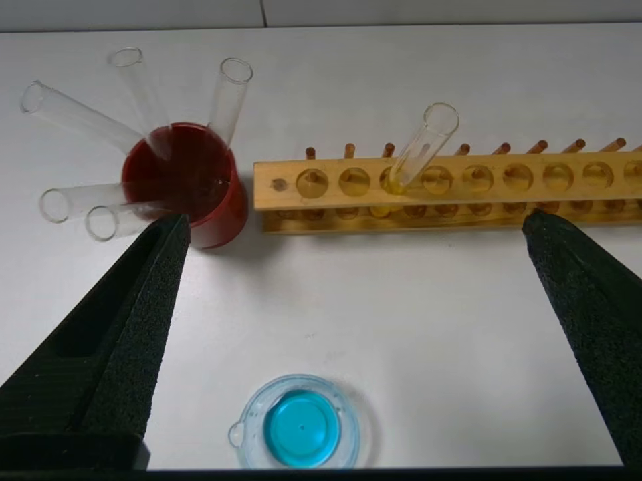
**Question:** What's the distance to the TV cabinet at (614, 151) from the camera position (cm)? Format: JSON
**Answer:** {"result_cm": null}

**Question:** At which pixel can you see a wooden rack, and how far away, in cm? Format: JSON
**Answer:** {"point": [571, 176], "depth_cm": 31.3}

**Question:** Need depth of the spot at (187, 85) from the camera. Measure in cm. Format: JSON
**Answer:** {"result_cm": 43.2}

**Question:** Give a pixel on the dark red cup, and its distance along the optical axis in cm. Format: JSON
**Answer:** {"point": [190, 181], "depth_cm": 33.7}

